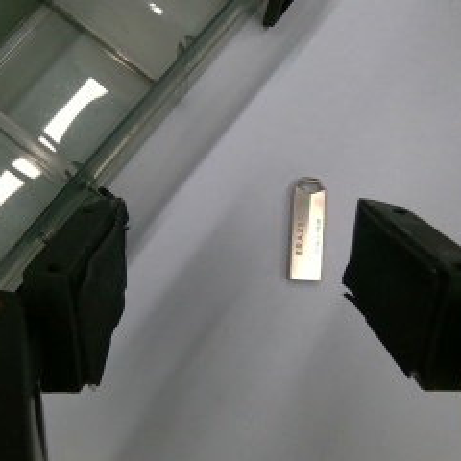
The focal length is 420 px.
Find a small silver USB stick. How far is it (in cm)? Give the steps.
Pixel: (306, 233)
Edge pixels: (303, 278), (310, 177)
Span in the image = √((310 − 303)² + (278 − 177)²) = 101 px
Physical span ≈ 3.9 cm
Depth = focal length × physical span ÷ span in the image = 420 × 3.9 ÷ 101 = 16.2 cm
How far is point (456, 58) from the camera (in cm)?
17.7
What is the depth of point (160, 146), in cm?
15.6
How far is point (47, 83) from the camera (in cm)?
15.4
